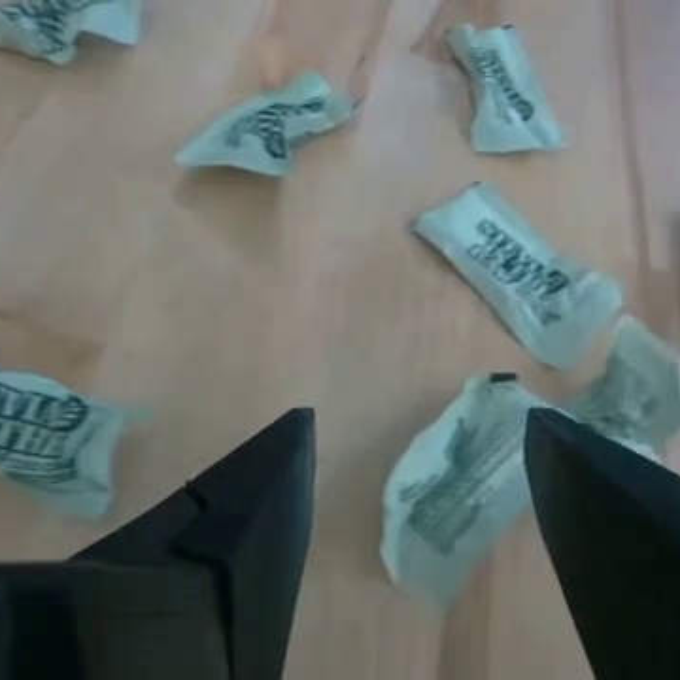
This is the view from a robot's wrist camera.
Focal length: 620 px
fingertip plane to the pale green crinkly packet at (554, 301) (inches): 2.9
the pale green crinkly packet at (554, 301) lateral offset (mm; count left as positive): -40
